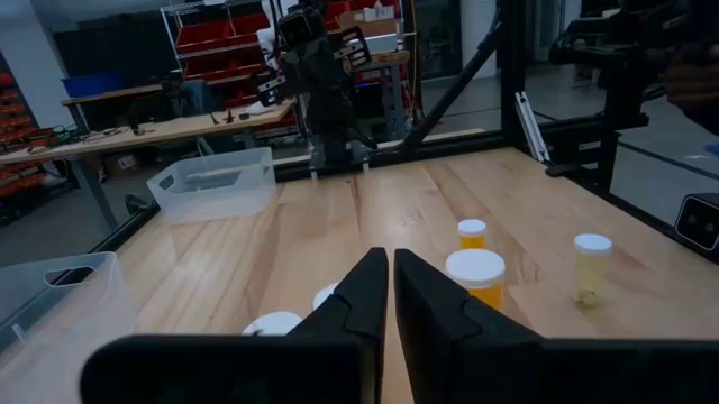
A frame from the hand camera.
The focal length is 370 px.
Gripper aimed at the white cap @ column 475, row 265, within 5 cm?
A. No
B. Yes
A
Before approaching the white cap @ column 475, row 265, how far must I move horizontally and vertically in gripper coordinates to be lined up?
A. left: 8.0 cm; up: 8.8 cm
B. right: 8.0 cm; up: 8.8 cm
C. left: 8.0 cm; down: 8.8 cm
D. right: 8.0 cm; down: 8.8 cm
D
